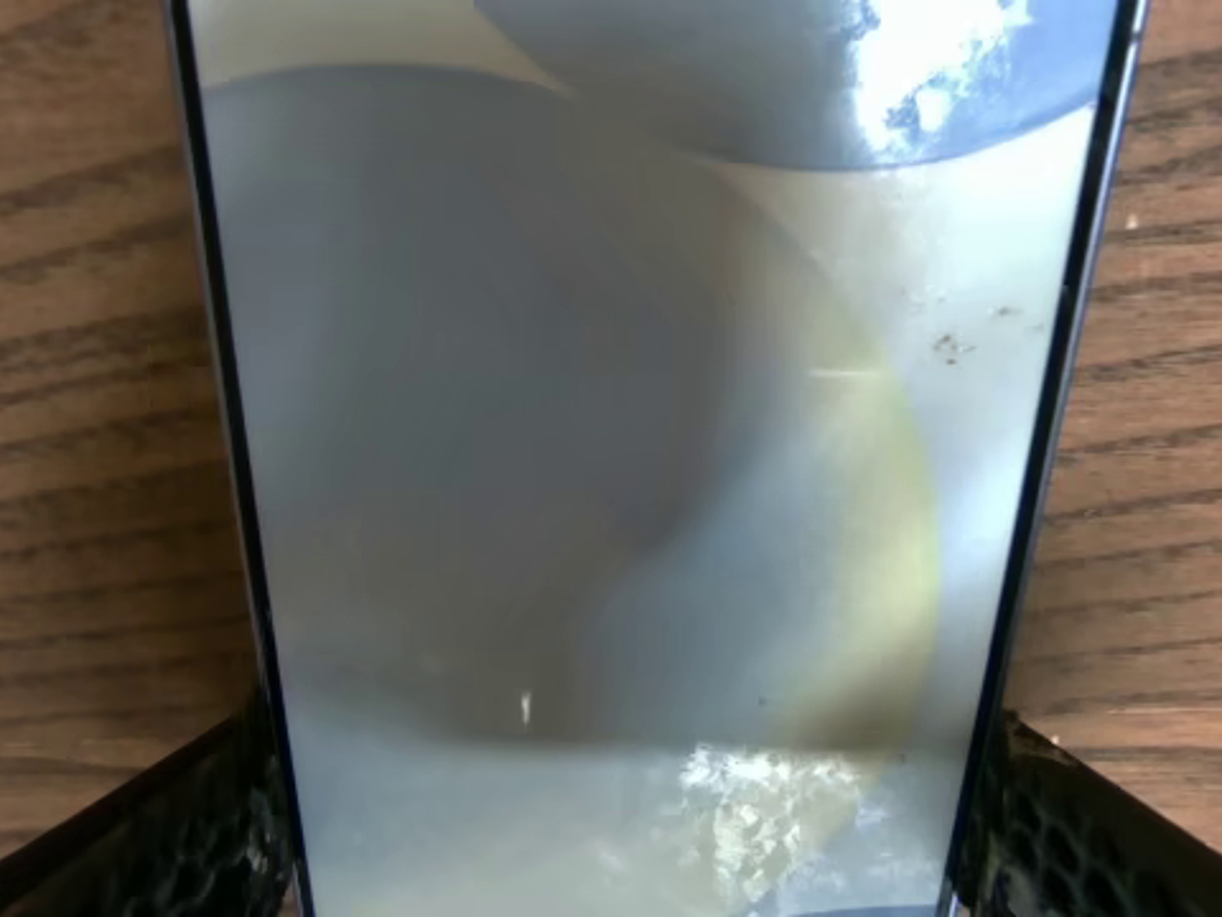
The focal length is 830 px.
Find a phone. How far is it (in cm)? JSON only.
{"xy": [650, 250], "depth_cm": 7.2}
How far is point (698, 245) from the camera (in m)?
0.072
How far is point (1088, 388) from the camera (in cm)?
8.1
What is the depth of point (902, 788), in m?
0.090
